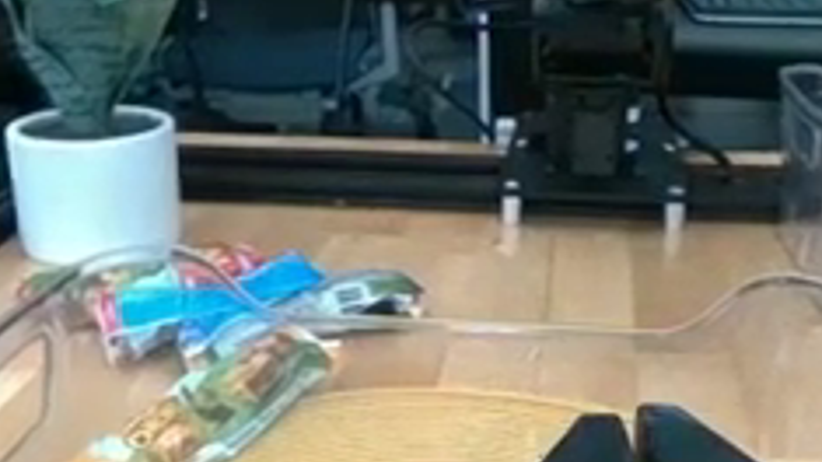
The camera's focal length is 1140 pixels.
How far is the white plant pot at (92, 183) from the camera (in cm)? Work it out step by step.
Real size ≈ 9.3 cm
Edges: (12, 192), (176, 179)
Apparent size = √((176 - 12)² + (192 - 179)²) = 165 px
Distance = focal length × real size / apparent size = 1140 × 9.3 / 165 = 64.3 cm
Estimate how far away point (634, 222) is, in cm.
76.0
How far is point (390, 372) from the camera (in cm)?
54.4
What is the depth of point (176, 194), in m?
0.711
